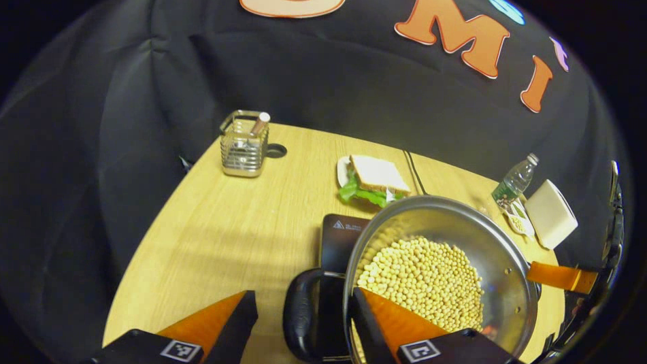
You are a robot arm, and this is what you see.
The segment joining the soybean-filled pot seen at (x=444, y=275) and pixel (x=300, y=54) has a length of 65.3 centimetres.
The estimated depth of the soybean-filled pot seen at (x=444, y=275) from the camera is 20.5 centimetres.
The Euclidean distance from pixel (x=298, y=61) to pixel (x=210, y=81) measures 29.5 centimetres.
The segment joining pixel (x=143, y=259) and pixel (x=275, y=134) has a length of 44.7 centimetres.
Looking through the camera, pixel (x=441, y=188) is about 49.9 centimetres away.
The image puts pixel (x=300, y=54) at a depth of 52.2 centimetres.
